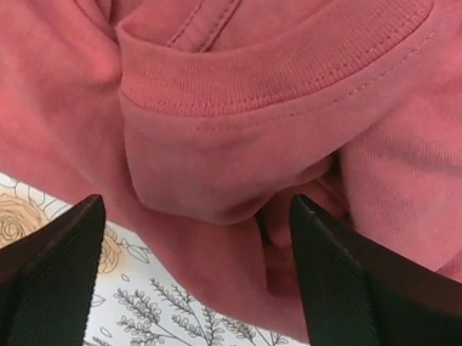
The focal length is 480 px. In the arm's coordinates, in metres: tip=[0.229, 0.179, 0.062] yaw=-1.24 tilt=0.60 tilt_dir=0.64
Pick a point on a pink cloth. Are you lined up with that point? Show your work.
Pink cloth: at (193, 35)
Spot straight below the gripper: (196, 206)
Offset right in the picture: about -0.001 m
Offset up in the picture: about 0.052 m
Picture right, in the arm's axes = (cos(yaw), sin(yaw)) = (cos(-1.24), sin(-1.24)) = (0.325, -0.946)
Picture up, in the arm's axes = (-sin(yaw), cos(yaw)) = (0.946, 0.325)
Move = offset right * picture right + offset up * picture up = -0.001 * (0.325, -0.946) + 0.052 * (0.946, 0.325) = (0.049, 0.018) m
Goal = tip + move = (0.229, 0.179) + (0.049, 0.018) = (0.278, 0.197) m
Distance to move = sqrt(0.049^2 + 0.018^2) = 0.052 m
Lined up (within 0.02 m)? 0.052 >= 0.02, so no
